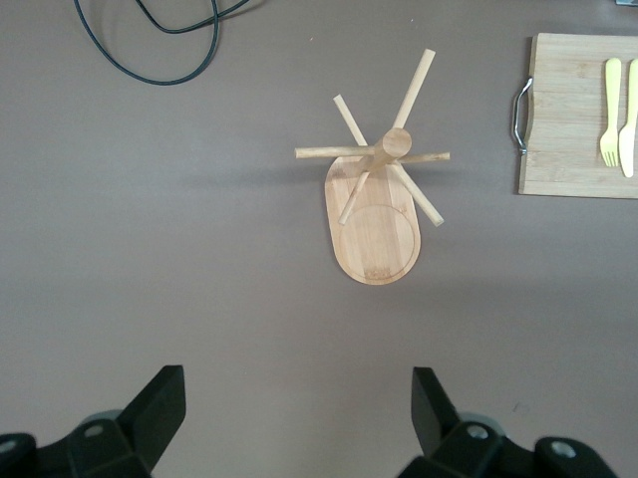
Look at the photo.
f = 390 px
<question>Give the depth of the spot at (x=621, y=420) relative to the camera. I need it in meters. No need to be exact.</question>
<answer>0.65</answer>
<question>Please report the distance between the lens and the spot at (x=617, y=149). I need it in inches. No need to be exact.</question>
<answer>23</answer>
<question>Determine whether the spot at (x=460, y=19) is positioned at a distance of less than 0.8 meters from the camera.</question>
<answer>yep</answer>
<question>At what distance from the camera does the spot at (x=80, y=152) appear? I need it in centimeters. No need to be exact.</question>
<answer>60</answer>
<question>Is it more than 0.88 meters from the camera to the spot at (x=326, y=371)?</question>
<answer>nope</answer>
